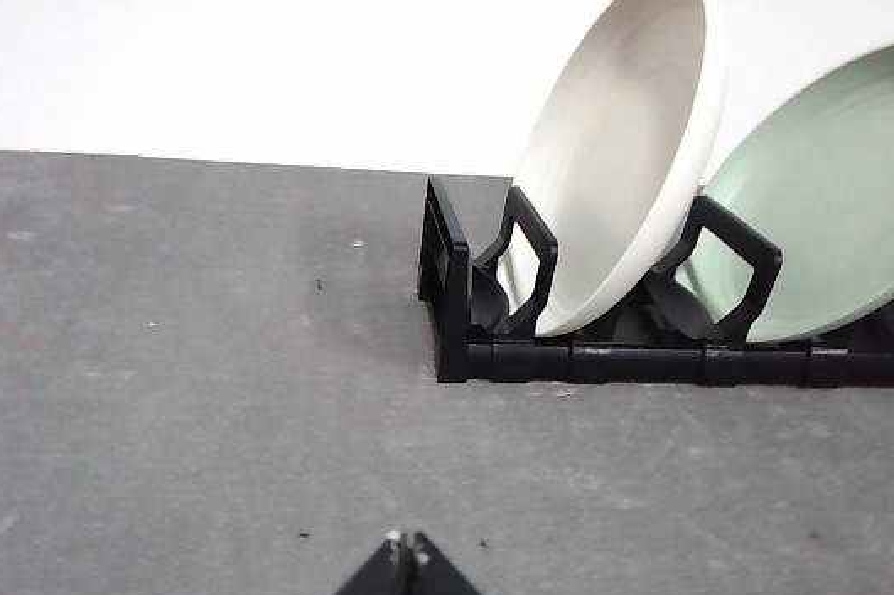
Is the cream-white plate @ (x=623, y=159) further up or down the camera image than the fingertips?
up
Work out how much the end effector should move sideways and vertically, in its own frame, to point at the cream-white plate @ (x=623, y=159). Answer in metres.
right by 0.121, up by 0.050
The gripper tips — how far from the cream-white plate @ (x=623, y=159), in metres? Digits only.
0.360
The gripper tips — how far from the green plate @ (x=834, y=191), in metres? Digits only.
0.447
